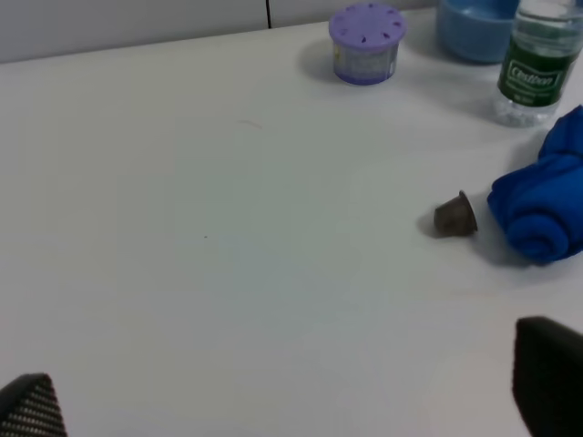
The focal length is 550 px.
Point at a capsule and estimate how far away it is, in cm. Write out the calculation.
Location: (454, 215)
Edge pixels: (433, 225), (471, 210)
Span in pixels = √((471 - 433)² + (225 - 210)²) = 41 px
Physical span ≈ 3.2 cm
Depth = focal length · physical span / span in pixels = 550 · 3.2 / 41 = 42.9 cm
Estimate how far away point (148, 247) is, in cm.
45.4
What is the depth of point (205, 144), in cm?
53.3
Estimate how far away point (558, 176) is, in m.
0.41
